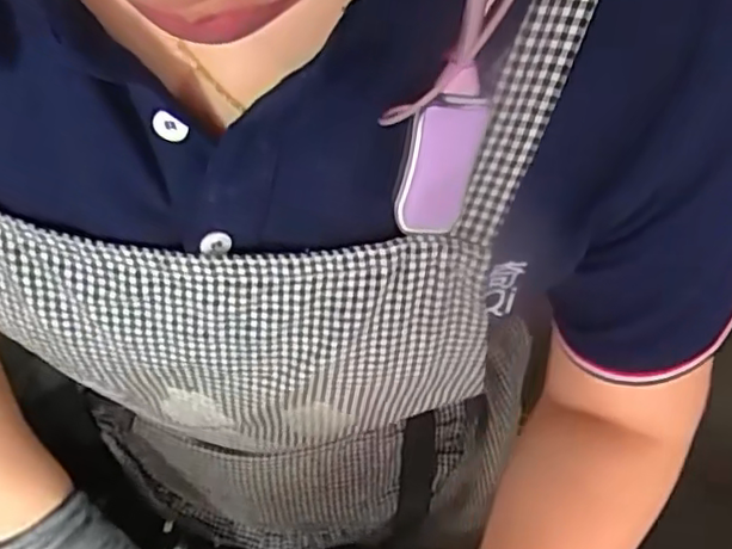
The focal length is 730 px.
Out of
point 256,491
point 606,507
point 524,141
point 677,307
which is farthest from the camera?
point 256,491

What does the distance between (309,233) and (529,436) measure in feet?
0.79

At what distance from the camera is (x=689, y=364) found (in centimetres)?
36.0

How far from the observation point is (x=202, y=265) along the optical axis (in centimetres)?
27.7

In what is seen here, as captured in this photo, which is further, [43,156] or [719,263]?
[719,263]

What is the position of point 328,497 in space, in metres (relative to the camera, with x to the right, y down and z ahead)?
(-0.027, 0.160, 0.526)

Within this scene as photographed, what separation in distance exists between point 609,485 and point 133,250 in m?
0.28

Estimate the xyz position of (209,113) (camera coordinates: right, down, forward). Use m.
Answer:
(-0.053, -0.055, 0.250)

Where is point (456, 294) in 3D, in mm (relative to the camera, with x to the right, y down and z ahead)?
(36, 8, 290)

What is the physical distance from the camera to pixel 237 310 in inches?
11.48

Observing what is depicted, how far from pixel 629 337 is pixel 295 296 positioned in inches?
6.44

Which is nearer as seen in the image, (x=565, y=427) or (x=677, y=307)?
(x=677, y=307)

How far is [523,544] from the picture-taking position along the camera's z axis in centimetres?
41.4

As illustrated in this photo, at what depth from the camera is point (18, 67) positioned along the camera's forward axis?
0.24m

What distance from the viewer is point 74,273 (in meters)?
0.28

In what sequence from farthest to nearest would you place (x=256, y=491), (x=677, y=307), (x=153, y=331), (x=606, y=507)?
1. (x=256, y=491)
2. (x=606, y=507)
3. (x=677, y=307)
4. (x=153, y=331)

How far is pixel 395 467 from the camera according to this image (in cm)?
51.7

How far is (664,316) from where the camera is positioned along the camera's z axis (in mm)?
337

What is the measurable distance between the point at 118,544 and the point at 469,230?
30.7 cm

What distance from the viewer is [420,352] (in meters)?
0.31

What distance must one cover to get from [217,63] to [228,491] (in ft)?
1.15

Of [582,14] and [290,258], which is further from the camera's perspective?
[290,258]

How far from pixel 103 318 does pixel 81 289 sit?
15mm
